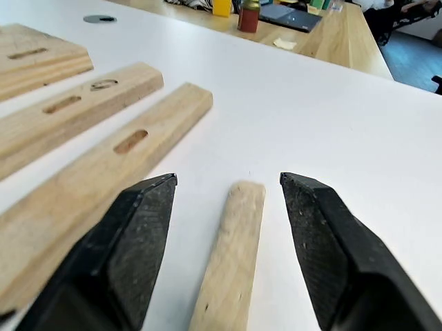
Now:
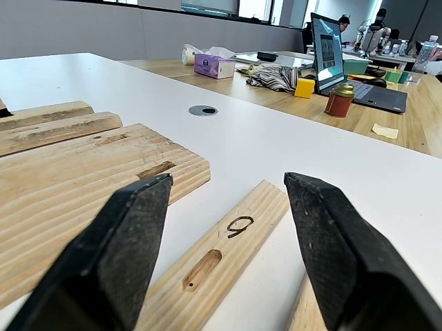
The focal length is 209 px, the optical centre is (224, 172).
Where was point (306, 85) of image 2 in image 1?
[224, 2]
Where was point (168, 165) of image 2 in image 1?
[41, 50]
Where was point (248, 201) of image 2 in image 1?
[118, 73]
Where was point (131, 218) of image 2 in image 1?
on the gripper
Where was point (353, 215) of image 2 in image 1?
on the gripper
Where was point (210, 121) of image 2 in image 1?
[108, 29]
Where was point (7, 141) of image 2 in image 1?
out of view
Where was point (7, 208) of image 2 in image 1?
out of view
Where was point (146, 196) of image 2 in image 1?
on the gripper
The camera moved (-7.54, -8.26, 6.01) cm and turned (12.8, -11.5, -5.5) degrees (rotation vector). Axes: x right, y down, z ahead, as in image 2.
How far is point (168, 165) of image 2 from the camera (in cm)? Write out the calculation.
Same point in image 1: (41, 50)
Lens distortion: small
Corrected for the turn = (41, 50) rotated by (-12.8, 11.5, 5.5) degrees = (125, 106)
Parallax in y = 106 - 165 = -59 px
Pixels from centre = 106 - 172 = -66 px
Depth = (focal length · move down - pixels from centre · move ahead) / parallax = (209 · (-8.26) - (-66) · 6.01) / (-59) = (-1726.34 - (-396.66)) / (-59) = -1329.68 / (-59) = 22.5 cm
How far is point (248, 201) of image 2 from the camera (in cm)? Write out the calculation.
Same point in image 1: (118, 73)
Lens distortion: small
Corrected for the turn = (118, 73) rotated by (-12.8, 11.5, 5.5) degrees = (178, 124)
Parallax in y = 124 - 201 = -77 px
Pixels from centre = 124 - 172 = -48 px
Depth = (focal length · move down - pixels from centre · move ahead) / parallax = (209 · (-8.26) - (-48) · 6.01) / (-77) = (-1726.34 - (-288.48)) / (-77) = -1437.86 / (-77) = 18.7 cm
